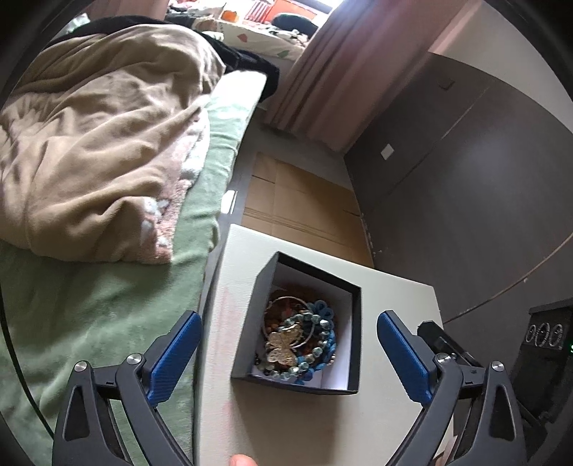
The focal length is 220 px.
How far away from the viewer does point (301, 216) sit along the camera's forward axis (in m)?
1.034

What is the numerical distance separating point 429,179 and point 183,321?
1.099m

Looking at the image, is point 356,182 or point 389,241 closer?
point 389,241

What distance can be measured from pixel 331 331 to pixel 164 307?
0.167m

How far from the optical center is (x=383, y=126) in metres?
1.223

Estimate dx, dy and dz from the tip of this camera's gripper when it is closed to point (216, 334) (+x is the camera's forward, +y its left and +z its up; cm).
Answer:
(6.1, 6.8, -4.6)

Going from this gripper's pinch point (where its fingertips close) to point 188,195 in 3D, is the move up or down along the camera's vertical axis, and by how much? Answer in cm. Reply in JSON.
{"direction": "up", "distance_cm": 10.7}

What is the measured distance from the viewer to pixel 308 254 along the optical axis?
0.303 meters

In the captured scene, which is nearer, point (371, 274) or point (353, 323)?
point (353, 323)

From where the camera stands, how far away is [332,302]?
0.243 metres

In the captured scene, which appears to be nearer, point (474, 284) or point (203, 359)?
point (203, 359)

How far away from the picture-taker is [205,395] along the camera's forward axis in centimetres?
15.5

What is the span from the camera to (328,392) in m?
0.169

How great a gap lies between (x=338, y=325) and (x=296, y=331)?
0.062m

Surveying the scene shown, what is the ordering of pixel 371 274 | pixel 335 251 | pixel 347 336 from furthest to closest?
pixel 335 251
pixel 371 274
pixel 347 336

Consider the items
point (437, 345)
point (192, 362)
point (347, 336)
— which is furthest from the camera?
point (347, 336)

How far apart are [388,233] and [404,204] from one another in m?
0.177

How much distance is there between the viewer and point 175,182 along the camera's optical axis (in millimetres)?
245

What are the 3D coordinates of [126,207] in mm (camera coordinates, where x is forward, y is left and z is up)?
(173, 160, 42)

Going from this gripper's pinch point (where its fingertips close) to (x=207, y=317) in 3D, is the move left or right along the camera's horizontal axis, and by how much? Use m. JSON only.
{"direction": "left", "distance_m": 0.085}

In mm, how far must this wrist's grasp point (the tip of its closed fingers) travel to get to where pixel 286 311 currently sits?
83

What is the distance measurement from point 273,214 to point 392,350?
90.0 cm

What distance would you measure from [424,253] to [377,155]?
0.757 metres

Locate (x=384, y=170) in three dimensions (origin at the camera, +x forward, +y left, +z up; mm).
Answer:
(1163, -570, 470)

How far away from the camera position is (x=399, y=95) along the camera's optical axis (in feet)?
3.570

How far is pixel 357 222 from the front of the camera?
122.0 cm

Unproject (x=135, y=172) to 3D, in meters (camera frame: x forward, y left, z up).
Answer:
(0.200, 0.177, 0.089)
